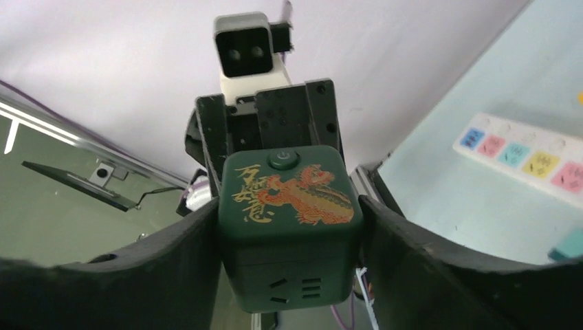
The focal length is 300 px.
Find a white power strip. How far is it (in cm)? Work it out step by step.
Location: (535, 154)
Edges: (517, 178), (539, 128)
Span in pixels = √((539 − 517)² + (178 − 128)²) = 55 px
Actual span ≈ 8.0 cm
Distance from the camera = focal length × actual span / span in pixels = 300 × 8.0 / 55 = 43.6 cm
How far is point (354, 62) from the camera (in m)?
0.69
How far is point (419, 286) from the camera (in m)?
0.08
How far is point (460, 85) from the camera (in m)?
0.64
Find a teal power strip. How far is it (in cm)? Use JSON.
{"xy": [567, 250], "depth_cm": 33.0}
